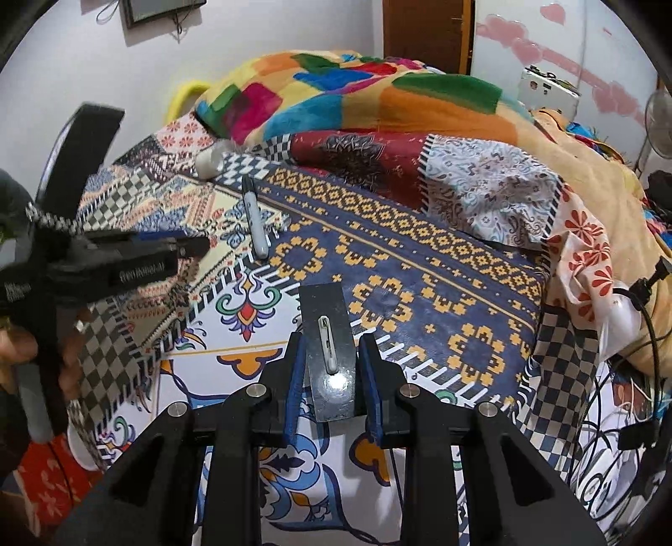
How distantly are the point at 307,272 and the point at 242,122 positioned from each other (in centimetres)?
46.9

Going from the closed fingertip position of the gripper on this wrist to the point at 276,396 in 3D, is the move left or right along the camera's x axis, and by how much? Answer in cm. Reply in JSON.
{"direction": "left", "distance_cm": 1.9}

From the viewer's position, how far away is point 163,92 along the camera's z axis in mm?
797

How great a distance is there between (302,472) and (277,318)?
0.318ft

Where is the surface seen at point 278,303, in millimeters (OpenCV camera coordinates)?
(-33, 17, 172)

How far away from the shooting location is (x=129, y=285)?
4.00 inches

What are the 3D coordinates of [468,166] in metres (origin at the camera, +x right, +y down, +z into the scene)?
(0.146, -0.116, 0.223)

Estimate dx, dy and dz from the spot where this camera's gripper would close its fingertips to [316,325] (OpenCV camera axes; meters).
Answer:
(-0.007, -0.012, 0.002)

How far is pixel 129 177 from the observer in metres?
0.32

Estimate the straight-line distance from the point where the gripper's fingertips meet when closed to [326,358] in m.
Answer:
0.01

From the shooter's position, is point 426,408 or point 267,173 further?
point 267,173

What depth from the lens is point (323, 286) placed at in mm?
143

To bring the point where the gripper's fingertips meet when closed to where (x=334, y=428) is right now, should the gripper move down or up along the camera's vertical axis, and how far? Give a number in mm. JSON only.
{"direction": "down", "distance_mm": 44}

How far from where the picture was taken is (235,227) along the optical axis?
0.731ft

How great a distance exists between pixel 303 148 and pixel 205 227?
0.660ft

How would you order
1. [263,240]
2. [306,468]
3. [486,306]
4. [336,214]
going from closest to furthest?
[306,468]
[486,306]
[263,240]
[336,214]

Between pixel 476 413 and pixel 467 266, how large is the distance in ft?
0.46

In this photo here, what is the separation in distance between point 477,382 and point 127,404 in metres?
0.24

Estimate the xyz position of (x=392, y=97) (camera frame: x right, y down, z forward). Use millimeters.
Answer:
(84, -234, 269)

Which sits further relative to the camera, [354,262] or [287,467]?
[354,262]

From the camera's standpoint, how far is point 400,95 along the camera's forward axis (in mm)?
267

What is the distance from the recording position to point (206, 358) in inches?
5.94

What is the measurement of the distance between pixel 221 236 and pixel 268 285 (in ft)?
0.26

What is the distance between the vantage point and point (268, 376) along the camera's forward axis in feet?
0.30

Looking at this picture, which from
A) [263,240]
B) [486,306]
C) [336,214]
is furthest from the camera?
[336,214]

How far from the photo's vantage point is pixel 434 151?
242mm
